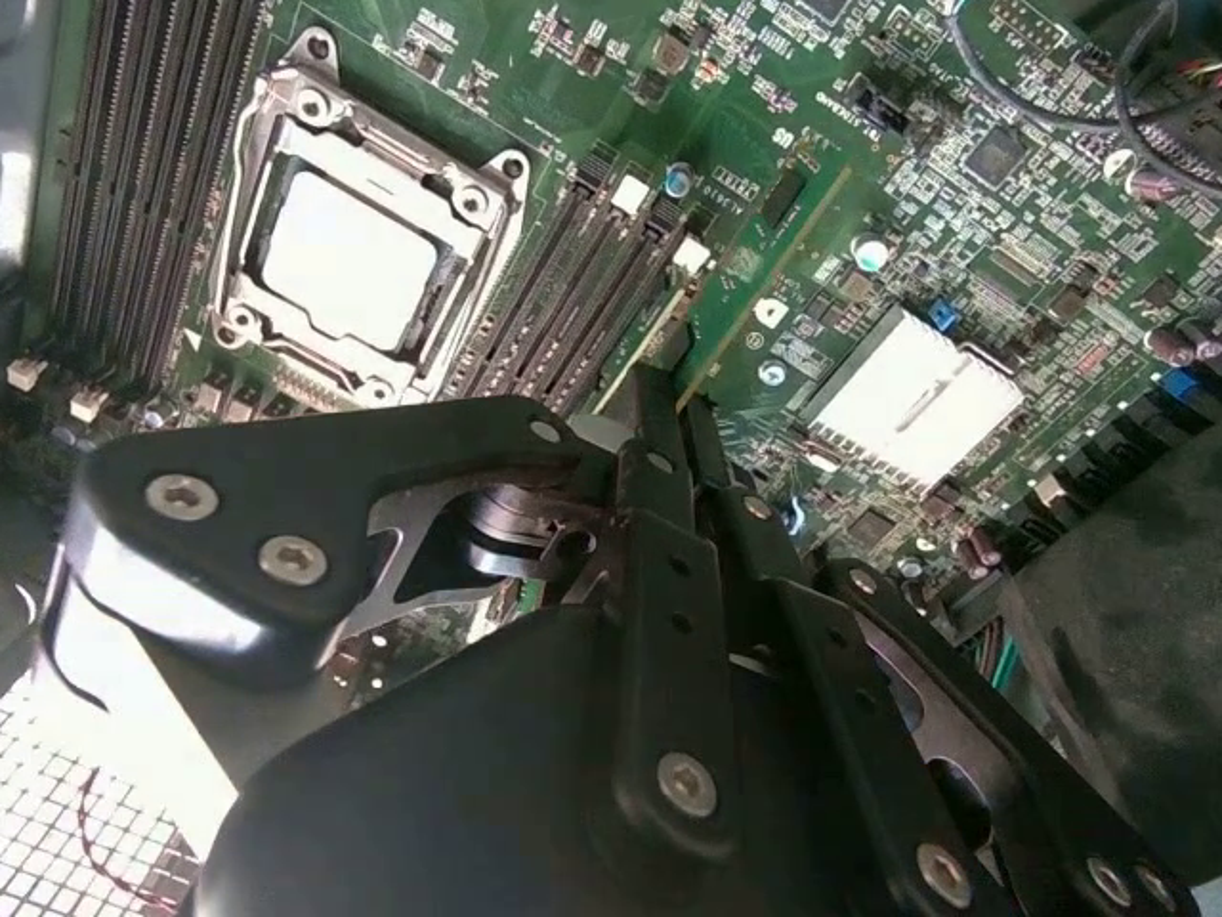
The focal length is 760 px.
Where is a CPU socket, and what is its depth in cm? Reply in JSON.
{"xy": [367, 243], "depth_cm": 21.0}
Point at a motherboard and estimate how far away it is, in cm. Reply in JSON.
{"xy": [319, 205], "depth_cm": 20.5}
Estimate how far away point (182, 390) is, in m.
0.25
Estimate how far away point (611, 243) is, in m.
0.21
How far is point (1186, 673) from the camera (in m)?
0.17
